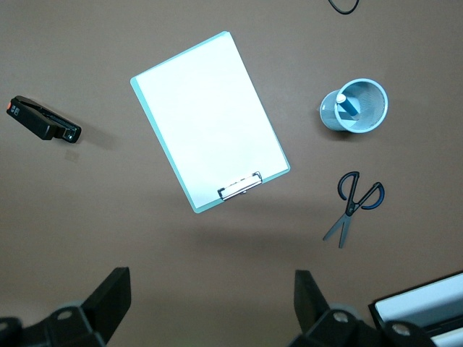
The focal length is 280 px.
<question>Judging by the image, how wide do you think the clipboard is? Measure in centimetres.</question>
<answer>around 22.0cm</answer>
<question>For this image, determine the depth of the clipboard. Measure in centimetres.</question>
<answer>around 56.8cm</answer>
